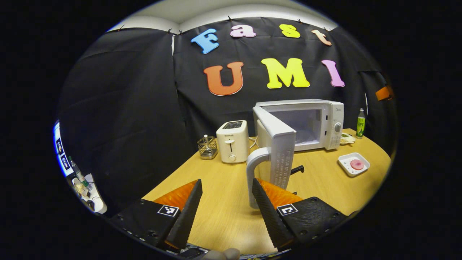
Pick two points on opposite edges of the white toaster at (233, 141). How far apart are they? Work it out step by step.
Physical size ≈ 13.1 cm
Edge pixels: (217, 143), (248, 140)
Size in the image = √((248 - 217)² + (143 - 140)²) = 31 px
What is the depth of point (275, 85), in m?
0.77
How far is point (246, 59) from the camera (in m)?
0.75
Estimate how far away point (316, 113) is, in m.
0.45
